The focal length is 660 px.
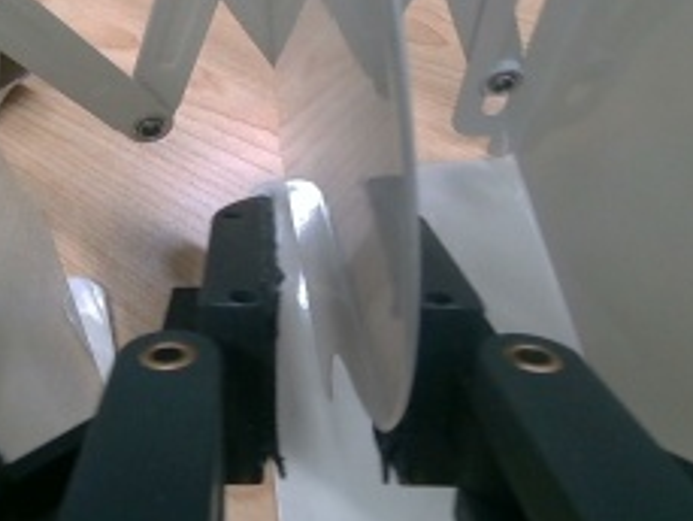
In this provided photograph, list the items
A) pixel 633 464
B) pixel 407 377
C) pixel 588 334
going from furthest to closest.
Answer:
pixel 588 334
pixel 407 377
pixel 633 464

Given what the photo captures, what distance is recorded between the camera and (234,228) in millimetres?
97

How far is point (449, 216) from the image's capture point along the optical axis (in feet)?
0.68

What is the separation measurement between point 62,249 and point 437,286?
0.487 ft

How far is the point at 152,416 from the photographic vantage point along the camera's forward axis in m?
0.06

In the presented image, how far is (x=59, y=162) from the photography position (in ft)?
0.69

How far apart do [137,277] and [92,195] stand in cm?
3.5

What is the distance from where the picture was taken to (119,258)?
7.62 inches

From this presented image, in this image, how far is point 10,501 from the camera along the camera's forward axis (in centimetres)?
5.7

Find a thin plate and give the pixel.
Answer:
[361, 174]

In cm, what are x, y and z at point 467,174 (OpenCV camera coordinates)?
(3.7, -2.7, 21.2)

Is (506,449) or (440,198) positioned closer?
(506,449)

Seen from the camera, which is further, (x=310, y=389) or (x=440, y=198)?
(x=440, y=198)

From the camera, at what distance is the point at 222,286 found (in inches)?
3.17

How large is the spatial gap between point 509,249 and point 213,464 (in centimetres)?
15.9

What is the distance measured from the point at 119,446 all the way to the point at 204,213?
152 millimetres

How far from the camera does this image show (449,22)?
0.24m

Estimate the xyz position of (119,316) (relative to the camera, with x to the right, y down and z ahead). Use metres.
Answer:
(-0.066, 0.016, 0.186)
